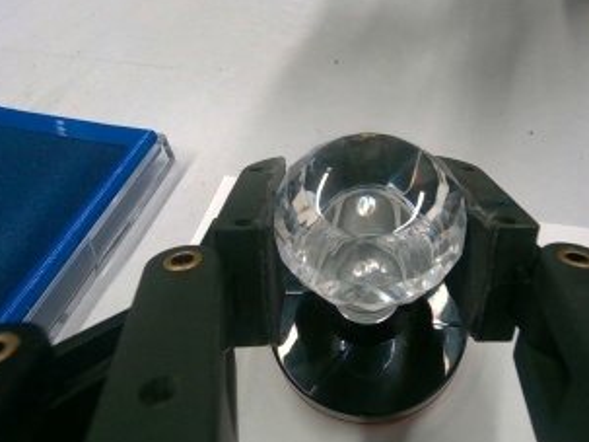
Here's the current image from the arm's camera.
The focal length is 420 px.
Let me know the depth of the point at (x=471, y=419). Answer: 0.106 metres
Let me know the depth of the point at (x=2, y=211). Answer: 0.153 metres
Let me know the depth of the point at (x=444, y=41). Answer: 0.211 metres
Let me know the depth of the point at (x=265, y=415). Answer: 0.114 metres
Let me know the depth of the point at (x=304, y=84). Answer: 0.201 metres
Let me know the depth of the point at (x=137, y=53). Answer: 0.236 metres
